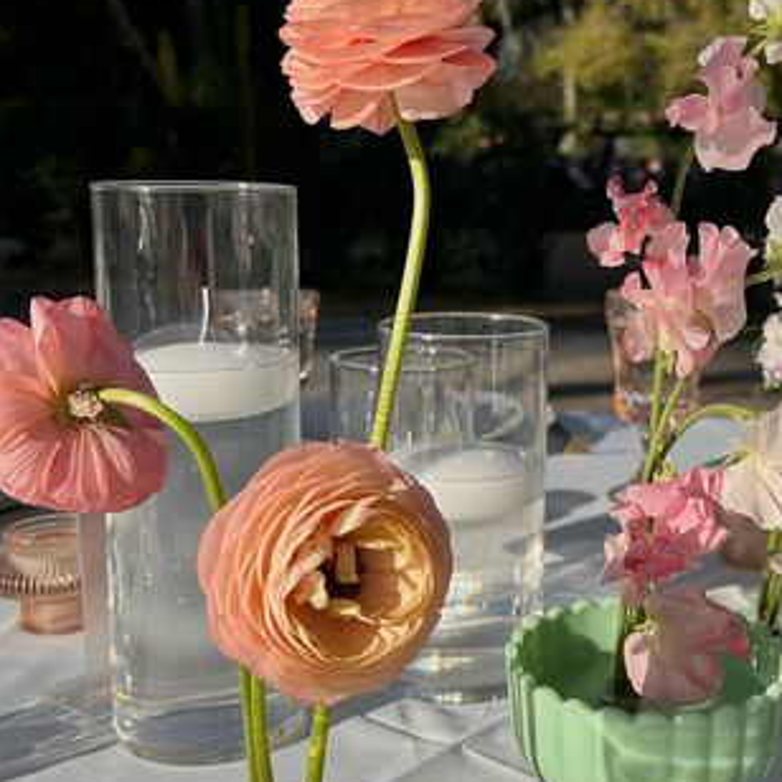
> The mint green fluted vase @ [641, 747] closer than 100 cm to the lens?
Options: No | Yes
Yes
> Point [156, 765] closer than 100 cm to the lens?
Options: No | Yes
Yes
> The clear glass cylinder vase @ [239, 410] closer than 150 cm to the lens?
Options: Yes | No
Yes
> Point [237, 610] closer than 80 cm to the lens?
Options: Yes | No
Yes
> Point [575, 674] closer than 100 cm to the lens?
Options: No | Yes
Yes
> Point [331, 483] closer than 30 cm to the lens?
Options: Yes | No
No
